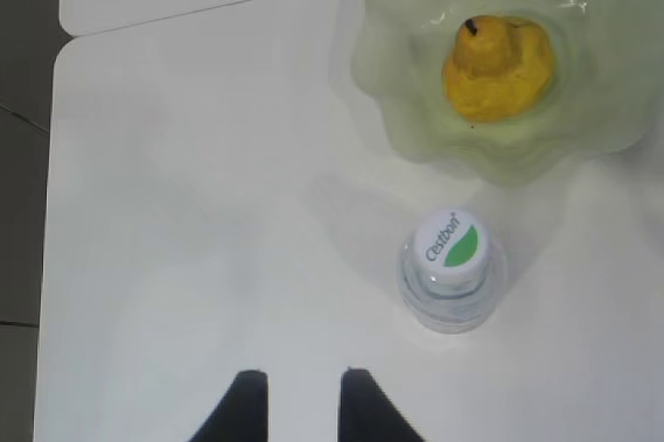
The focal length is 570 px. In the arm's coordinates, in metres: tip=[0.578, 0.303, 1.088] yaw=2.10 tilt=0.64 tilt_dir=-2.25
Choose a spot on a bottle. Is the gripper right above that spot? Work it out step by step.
Bottle: pixel (452, 265)
Going straight down, the gripper lands at: (408, 398)
Offset right in the picture ≈ 0.034 m
Offset up in the picture ≈ 0.059 m
Picture right, in the arm's axes = (cos(yaw), sin(yaw)) = (cos(2.10), sin(2.10)) = (-0.505, 0.863)
Picture up, in the arm's axes = (-sin(yaw), cos(yaw)) = (-0.863, -0.505)
Move = offset right × picture right + offset up × picture up = 0.034 × (-0.505, 0.863) + 0.059 × (-0.863, -0.505) = (-0.068, 0.000) m
Target = tip + move = (0.578, 0.303) + (-0.068, 0.000) = (0.510, 0.303) m
Distance to move = √((-0.068)² + 0.000²) = 0.068 m
Lined up (within 0.02 m)? 0.068 ≥ 0.02, so no
